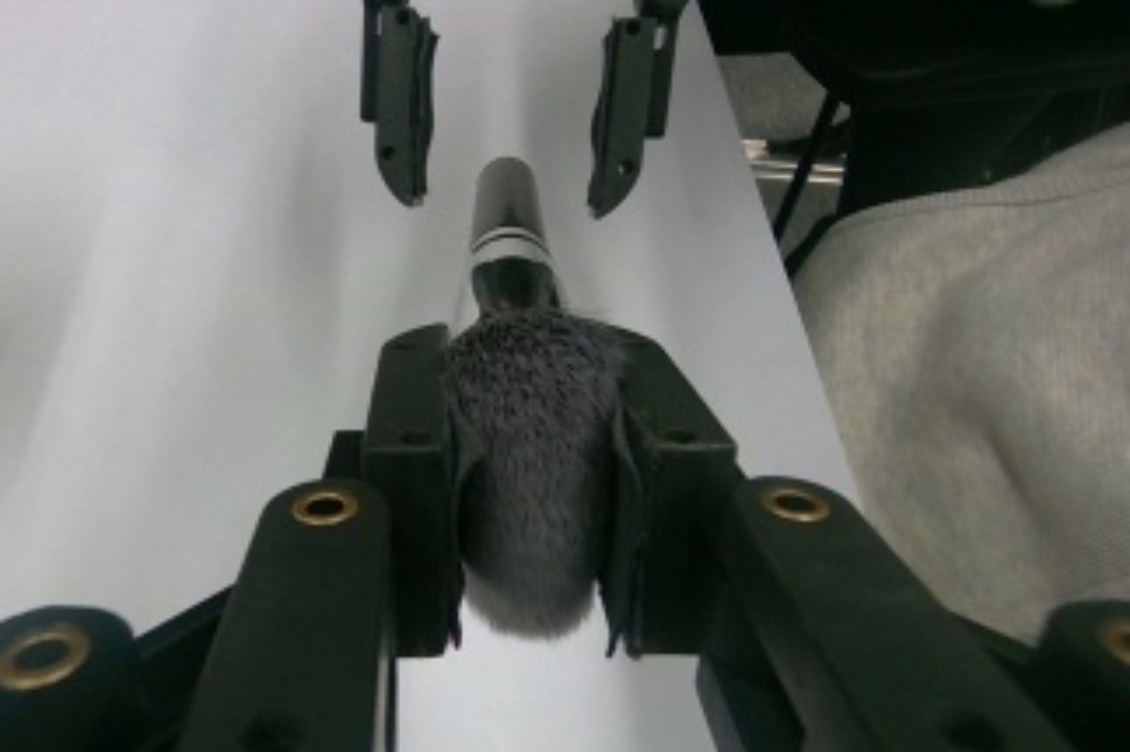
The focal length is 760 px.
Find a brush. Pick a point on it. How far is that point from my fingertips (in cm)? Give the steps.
Where the fingertips would meet: pixel (529, 433), depth ≈ 11.2 cm
Brush: pixel (526, 459), depth ≈ 9.3 cm
Forward = object depth - fingertip depth = 9.3 - 11.2 = -1.9 cm
Right of the fingertips ≈ -0.2 cm
Down from the fingertips ≈ 0.3 cm
Total distance = √(forward² + right² + down²) = √((-1.9)² + (-0.2)² + 0.3²) = 1.9 cm
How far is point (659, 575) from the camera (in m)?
0.087
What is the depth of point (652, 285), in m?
0.275
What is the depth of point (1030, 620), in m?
0.224
